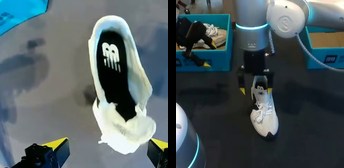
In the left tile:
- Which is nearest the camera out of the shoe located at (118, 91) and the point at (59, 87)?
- the shoe located at (118, 91)
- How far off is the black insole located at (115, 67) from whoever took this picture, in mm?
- 202 mm
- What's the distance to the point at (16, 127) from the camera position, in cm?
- 31.8 cm
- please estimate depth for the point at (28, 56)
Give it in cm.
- 27.5 cm
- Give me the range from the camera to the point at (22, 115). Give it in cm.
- 30.4 cm
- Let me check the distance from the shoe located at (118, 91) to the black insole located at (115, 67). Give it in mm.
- 48 mm
